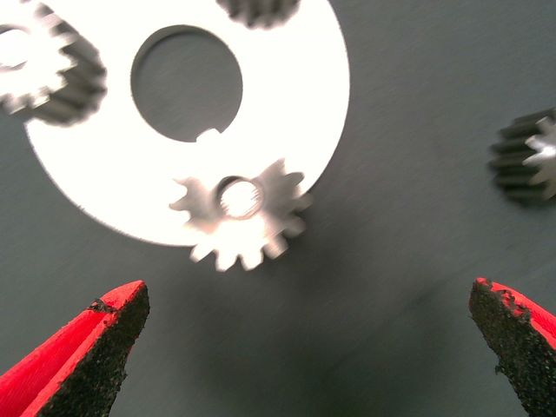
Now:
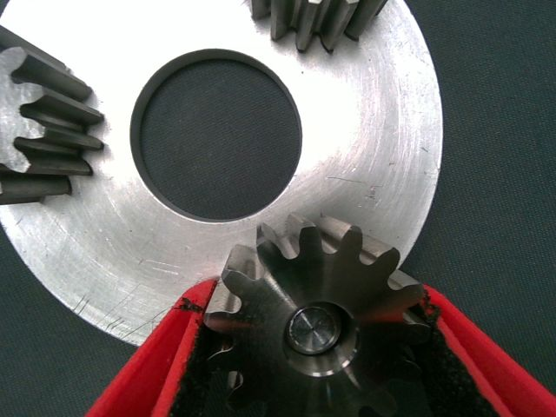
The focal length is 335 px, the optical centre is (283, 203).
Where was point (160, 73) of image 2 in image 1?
[149, 40]
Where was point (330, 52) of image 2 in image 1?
[269, 26]
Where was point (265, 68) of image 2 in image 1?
[220, 39]
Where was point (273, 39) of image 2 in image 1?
[230, 16]
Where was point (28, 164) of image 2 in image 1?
[62, 85]
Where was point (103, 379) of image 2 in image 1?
[102, 260]
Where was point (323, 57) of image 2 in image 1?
[261, 31]
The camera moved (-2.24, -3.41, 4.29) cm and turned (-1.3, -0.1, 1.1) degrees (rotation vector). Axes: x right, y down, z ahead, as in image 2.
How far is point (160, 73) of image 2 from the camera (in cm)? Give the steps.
Match in image 1: (149, 40)
Lens distortion: small
With the camera's turn undone = (149, 40) rotated by (1.3, 0.1, -1.1) degrees = (145, 33)
Shift in y = 33 - 73 = -40 px
Pixels from centre = 33 - 203 = -170 px
Depth = (focal length * move down - pixels from centre * move ahead) / shift = (335 * (-3.41) - (-170) * 4.29) / (-40) = (-1142.35 - (-729.3)) / (-40) = -413.05 / (-40) = 10.3 cm
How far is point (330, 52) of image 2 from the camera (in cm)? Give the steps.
Match in image 1: (269, 26)
Lens distortion: small
With the camera's turn undone = (269, 26) rotated by (1.3, 0.1, -1.1) degrees = (266, 16)
Shift in x = 266 - 330 = -64 px
Pixels from centre = 266 - 283 = -17 px
Depth = (focal length * move right - pixels from centre * move ahead) / shift = (335 * (-2.24) - (-17) * 4.29) / (-64) = (-750.4 - (-72.93)) / (-64) = -677.47 / (-64) = 10.6 cm
